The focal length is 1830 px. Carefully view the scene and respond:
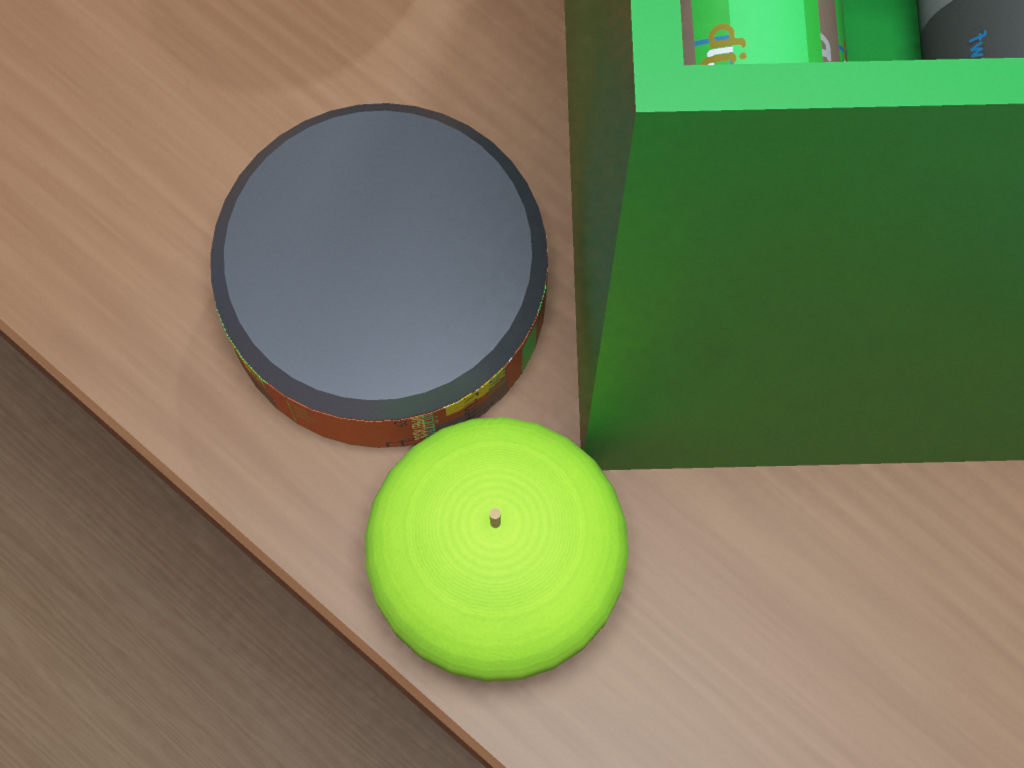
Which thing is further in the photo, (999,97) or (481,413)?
(481,413)

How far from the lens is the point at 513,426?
431 mm

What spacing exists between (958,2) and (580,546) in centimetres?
16.9

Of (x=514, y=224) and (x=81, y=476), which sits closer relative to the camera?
(x=514, y=224)

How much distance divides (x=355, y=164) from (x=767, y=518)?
0.139 meters

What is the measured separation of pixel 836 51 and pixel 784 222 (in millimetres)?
156

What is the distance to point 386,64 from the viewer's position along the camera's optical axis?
509 millimetres

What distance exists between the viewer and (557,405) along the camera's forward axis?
48.1cm

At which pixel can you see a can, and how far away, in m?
[381,273], 0.455 m

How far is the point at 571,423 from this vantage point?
1.574 ft

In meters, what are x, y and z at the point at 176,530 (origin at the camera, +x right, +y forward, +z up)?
(-0.199, 1.085, -0.087)

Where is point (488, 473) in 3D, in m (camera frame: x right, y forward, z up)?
(-0.005, 0.418, -0.020)

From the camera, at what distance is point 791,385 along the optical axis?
404mm

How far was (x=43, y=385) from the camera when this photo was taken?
1111mm

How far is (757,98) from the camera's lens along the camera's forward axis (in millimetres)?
266

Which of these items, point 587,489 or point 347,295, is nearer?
point 587,489

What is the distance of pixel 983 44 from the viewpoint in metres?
0.449

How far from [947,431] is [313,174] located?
6.70 inches
